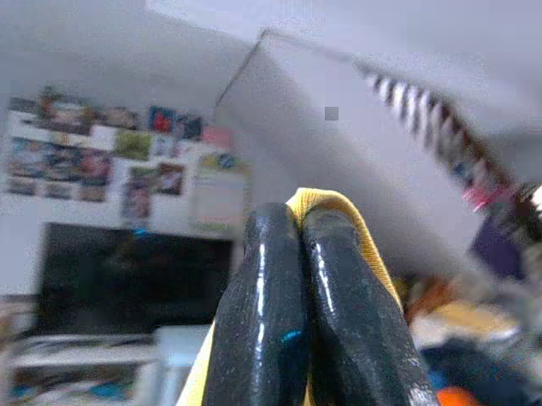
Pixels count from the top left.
What's the distance between point <318, 392> and point <307, 258>?
(1) 0.8 cm
(2) 2.5 cm
(3) 1.4 cm
Answer: 2
Which lies at a shorter distance from the camera: point <303, 212> or point <318, 392>?
(1) point <303, 212>
(2) point <318, 392>
Answer: 2
Is point <344, 297> further back in the scene than point <353, 222>?
(1) No
(2) Yes
Answer: 1
